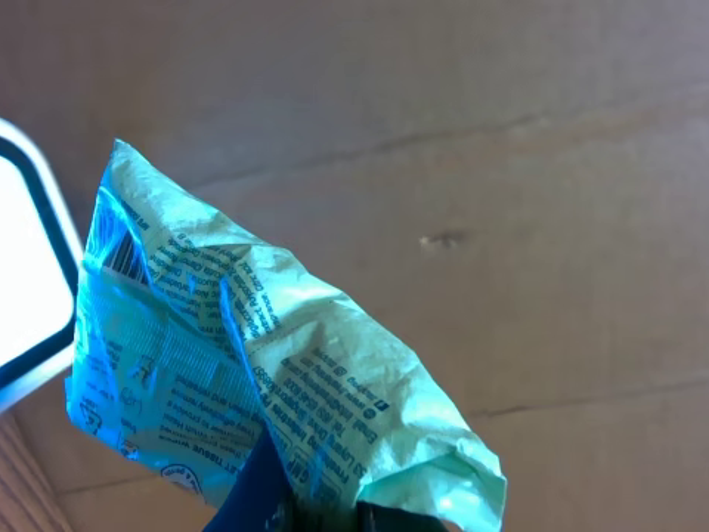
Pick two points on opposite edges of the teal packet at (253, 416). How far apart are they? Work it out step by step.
True size ≈ 5.4 cm
Edges: (202, 495), (337, 290)
Size in the image = sqrt((337 - 202)^2 + (495 - 290)^2) = 245 px
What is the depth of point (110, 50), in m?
0.20
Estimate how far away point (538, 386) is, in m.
0.24
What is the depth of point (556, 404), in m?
0.24
